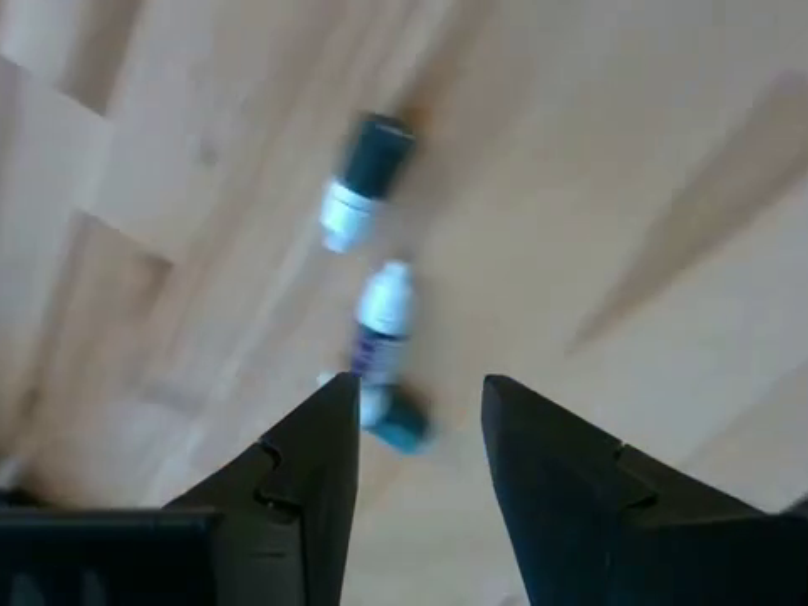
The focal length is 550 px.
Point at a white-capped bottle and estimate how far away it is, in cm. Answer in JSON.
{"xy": [359, 187], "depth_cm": 17.8}
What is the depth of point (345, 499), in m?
0.087
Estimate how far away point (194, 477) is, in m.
0.271
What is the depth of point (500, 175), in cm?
18.5
